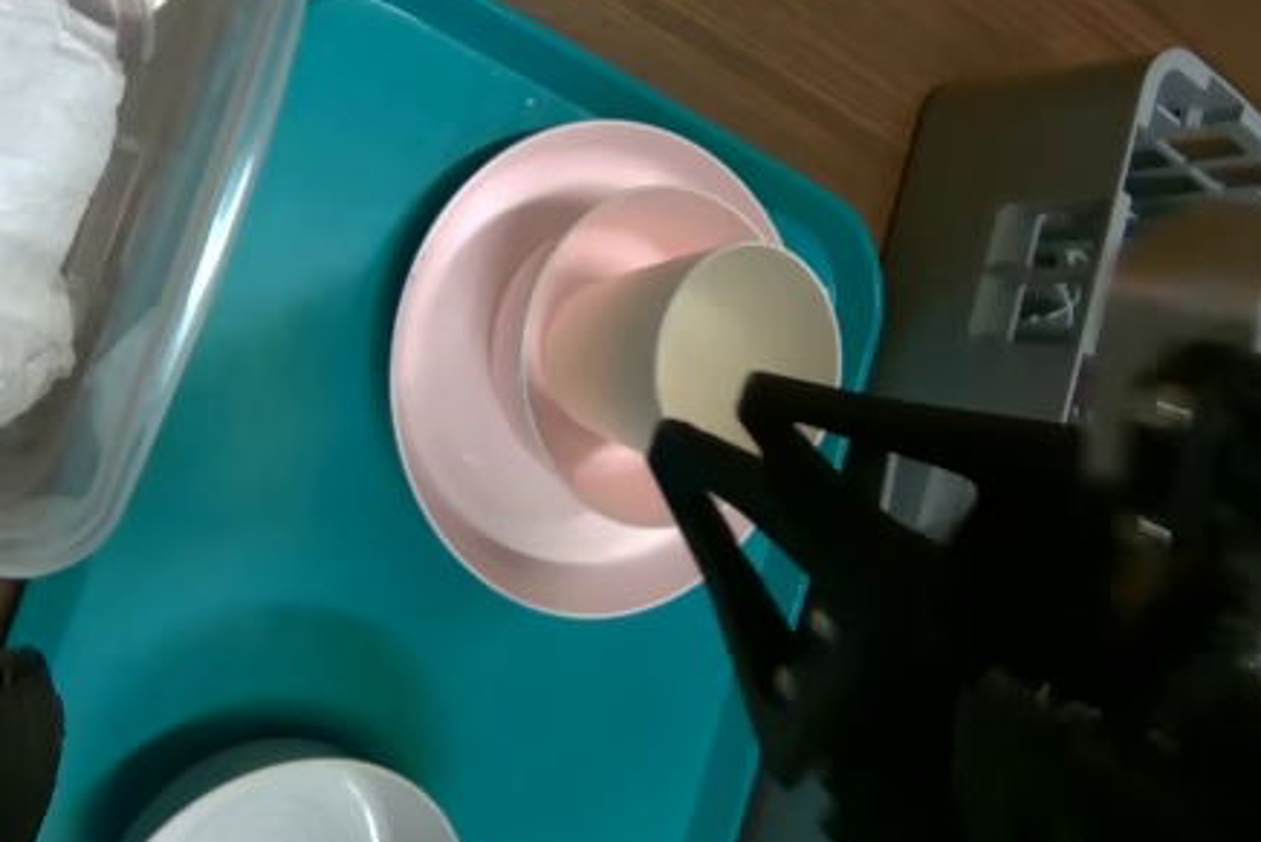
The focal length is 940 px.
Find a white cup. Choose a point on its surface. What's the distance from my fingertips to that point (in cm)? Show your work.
Where the fingertips would meet: pixel (503, 700), depth ≈ 9.5 cm
White cup: pixel (660, 339), depth ≈ 27.4 cm
Forward = object depth - fingertip depth = 27.4 - 9.5 = 17.9 cm
Right of the fingertips ≈ 4.4 cm
Down from the fingertips ≈ -4.2 cm
Straight-line distance = sqrt(forward^2 + right^2 + down^2) = sqrt(17.9^2 + 4.4^2 + (-4.2)^2) = 18.9 cm
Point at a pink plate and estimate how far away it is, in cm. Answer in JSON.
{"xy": [582, 565], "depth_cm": 36.6}
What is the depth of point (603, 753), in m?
0.386
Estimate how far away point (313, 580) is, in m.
0.325
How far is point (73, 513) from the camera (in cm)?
19.8
